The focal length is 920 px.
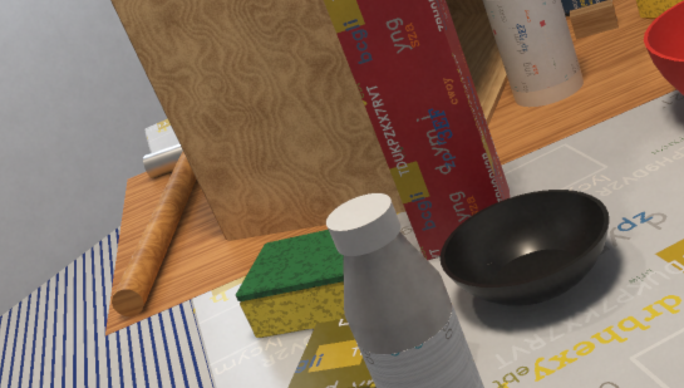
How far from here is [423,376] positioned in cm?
40.8

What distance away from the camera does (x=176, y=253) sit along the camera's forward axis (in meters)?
0.817

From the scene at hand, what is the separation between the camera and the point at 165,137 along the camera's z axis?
45.19 inches

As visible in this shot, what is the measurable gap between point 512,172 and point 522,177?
1.5 cm

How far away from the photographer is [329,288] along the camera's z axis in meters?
0.599

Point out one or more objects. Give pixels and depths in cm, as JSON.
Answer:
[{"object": "bowl", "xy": [527, 246], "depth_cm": 59.7}, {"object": "hammer", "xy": [157, 229], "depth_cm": 81.7}]

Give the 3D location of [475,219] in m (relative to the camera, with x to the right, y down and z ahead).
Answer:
(0.087, 0.016, 0.601)

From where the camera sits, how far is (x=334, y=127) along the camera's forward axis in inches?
27.71

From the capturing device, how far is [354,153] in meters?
0.710

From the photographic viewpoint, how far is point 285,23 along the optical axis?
26.44 inches

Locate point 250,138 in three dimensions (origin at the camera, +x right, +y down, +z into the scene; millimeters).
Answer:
(-73, -44, 735)

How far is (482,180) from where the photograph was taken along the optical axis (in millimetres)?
610
